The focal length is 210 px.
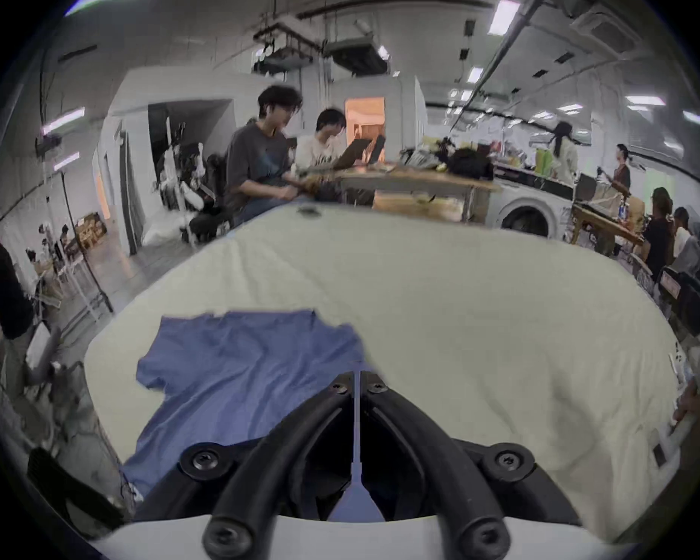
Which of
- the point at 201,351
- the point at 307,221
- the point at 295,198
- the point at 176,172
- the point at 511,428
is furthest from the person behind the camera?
the point at 176,172

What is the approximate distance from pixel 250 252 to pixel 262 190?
0.669m

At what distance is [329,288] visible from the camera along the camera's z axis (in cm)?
43.1

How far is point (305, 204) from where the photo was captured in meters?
1.035

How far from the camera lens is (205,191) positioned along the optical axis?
2.080 metres

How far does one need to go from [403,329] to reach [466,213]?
1.118 m

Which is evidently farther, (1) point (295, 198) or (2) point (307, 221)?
(1) point (295, 198)

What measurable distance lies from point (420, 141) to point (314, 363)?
6917 millimetres

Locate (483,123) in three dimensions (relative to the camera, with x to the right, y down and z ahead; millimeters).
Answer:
(4515, -5334, 5067)

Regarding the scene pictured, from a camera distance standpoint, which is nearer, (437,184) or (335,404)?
(335,404)

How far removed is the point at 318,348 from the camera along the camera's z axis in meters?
0.309

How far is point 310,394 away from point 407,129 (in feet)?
20.585

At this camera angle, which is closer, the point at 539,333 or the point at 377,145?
the point at 539,333

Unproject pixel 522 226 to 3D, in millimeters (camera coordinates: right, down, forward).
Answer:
(1050, -324, 1006)

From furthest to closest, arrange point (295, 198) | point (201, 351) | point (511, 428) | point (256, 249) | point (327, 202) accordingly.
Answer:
point (327, 202) → point (295, 198) → point (256, 249) → point (201, 351) → point (511, 428)

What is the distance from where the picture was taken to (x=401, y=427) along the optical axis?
2.46 inches

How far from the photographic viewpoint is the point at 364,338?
1.061 feet

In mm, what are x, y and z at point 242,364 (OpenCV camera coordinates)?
(-161, 126, 278)

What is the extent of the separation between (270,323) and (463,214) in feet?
4.114

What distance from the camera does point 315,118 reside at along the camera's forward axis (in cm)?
453.2

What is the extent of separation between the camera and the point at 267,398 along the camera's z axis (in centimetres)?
23.9

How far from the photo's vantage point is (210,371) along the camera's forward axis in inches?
10.25

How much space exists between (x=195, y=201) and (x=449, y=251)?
8.662ft
